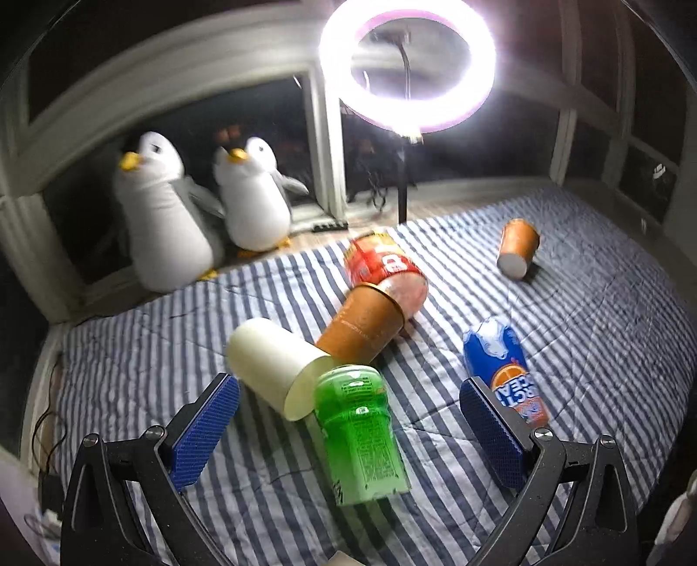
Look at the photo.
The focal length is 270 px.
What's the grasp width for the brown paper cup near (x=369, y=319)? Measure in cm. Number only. 6.1
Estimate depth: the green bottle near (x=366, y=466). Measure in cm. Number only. 17.0
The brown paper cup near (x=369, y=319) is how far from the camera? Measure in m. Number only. 0.270
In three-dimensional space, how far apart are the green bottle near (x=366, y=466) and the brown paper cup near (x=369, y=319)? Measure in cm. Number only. 14.4
